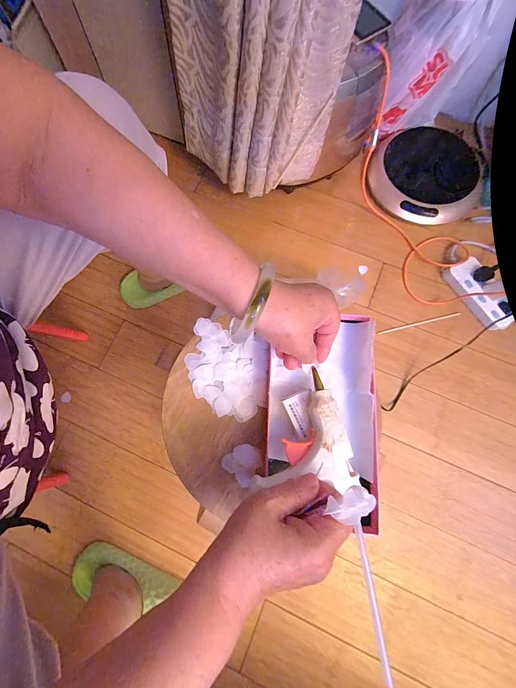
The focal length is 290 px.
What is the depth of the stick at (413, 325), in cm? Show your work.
Edge pixels: (377, 334), (460, 314)
Real size ≈ 19.5 cm
Size in the image = sqrt((460 - 377)^2 + (334 - 314)^2) = 85 px
Distance = focal length * real size / size in the image = 290 * 19.5 / 85 = 66.5 cm
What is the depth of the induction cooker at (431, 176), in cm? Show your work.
Edge pixels: (366, 176), (482, 176)
Real size ≈ 28.5 cm
Size in the image = 482 - 366 = 116 px
Distance = focal length * real size / size in the image = 290 * 28.5 / 116 = 71.2 cm
